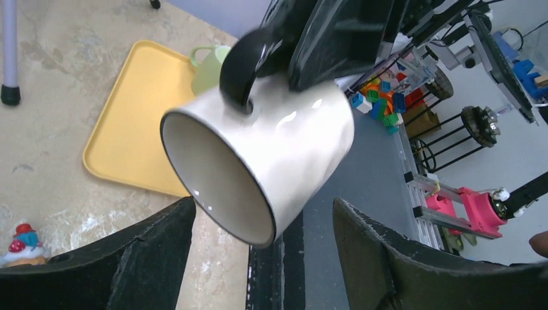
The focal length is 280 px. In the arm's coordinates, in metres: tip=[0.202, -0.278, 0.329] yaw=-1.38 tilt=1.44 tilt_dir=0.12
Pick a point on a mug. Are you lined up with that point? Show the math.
Mug: pixel (256, 159)
Spot straight below the gripper: (263, 202)
Offset right in the image ≈ -0.022 m
Offset up in the image ≈ 0.000 m
Image right, in the arm's axes = (cos(yaw), sin(yaw)) = (cos(-1.38), sin(-1.38)) = (0.190, -0.982)
Image up, in the arm's axes = (-sin(yaw), cos(yaw)) = (0.982, 0.190)
Move = offset right · image right + offset up · image up = -0.022 · (0.190, -0.982) + 0.000 · (0.982, 0.190) = (-0.004, 0.022) m
Target = tip + move = (0.202, -0.278) + (-0.004, 0.022) = (0.198, -0.256) m
Distance to move = √((-0.004)² + 0.022²) = 0.022 m
Lined up (within 0.02 m)? 0.022 ≥ 0.02, so no
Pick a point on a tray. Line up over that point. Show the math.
Tray: pixel (124, 155)
Spot straight below the gripper: (263, 202)
Offset right in the image ≈ -0.089 m
Offset up in the image ≈ 0.179 m
Image right, in the arm's axes = (cos(yaw), sin(yaw)) = (cos(-1.38), sin(-1.38)) = (0.190, -0.982)
Image up, in the arm's axes = (-sin(yaw), cos(yaw)) = (0.982, 0.190)
Move = offset right · image right + offset up · image up = -0.089 · (0.190, -0.982) + 0.179 · (0.982, 0.190) = (0.159, 0.121) m
Target = tip + move = (0.202, -0.278) + (0.159, 0.121) = (0.361, -0.157) m
Distance to move = √(0.159² + 0.121²) = 0.200 m
Already lined up (within 0.02 m)? 0.200 ≥ 0.02, so no
